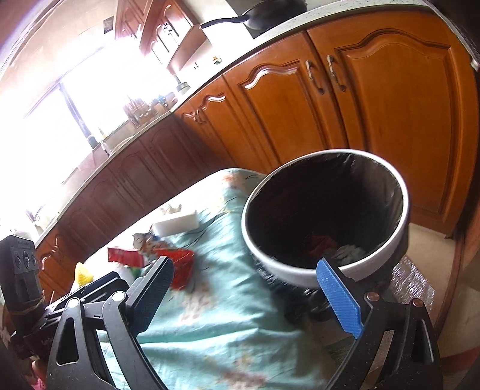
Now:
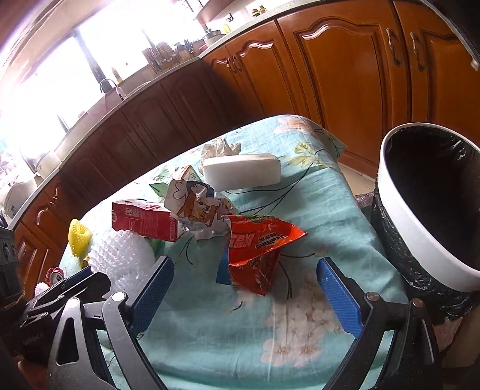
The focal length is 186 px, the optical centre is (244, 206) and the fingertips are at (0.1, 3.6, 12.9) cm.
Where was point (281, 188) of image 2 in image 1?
[201, 230]
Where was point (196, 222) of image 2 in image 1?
[151, 254]
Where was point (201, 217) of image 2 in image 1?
[151, 251]
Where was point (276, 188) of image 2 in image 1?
[198, 231]
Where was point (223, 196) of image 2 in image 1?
[166, 239]
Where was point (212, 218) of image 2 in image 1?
[158, 251]
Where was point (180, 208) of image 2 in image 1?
[140, 248]
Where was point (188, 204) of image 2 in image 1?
[144, 245]
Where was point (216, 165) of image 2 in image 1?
[159, 222]
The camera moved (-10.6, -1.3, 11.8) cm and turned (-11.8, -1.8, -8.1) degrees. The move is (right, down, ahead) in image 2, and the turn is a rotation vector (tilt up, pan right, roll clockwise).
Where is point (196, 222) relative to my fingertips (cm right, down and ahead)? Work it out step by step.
Match in image 1: (151, 254)
Lens distortion: too large to triangulate
Estimated depth ≈ 15.8 cm
Right of the camera = (x - centre x) × depth / focal length = (196 - 244) × 15.8 / 186 = -4.1 cm
Down from the camera = (y - centre y) × depth / focal length = (222 - 206) × 15.8 / 186 = 1.4 cm
From the fingertips = (right, down, depth) - fingertips = (-4.1, 1.4, 15.8) - (0.1, 3.6, 12.9) = (-4.2, -2.2, 2.9) cm
If I closed now, would that point be between the fingertips? no
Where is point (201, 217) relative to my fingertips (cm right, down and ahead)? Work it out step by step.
Match in image 1: (151, 251)
Lens distortion: too large to triangulate
Estimated depth ≈ 15.4 cm
Right of the camera = (x - centre x) × depth / focal length = (201 - 244) × 15.4 / 186 = -3.6 cm
Down from the camera = (y - centre y) × depth / focal length = (217 - 206) × 15.4 / 186 = 0.9 cm
From the fingertips = (right, down, depth) - fingertips = (-3.6, 0.9, 15.4) - (0.1, 3.6, 12.9) = (-3.7, -2.7, 2.5) cm
If I closed now, would that point be between the fingertips? no
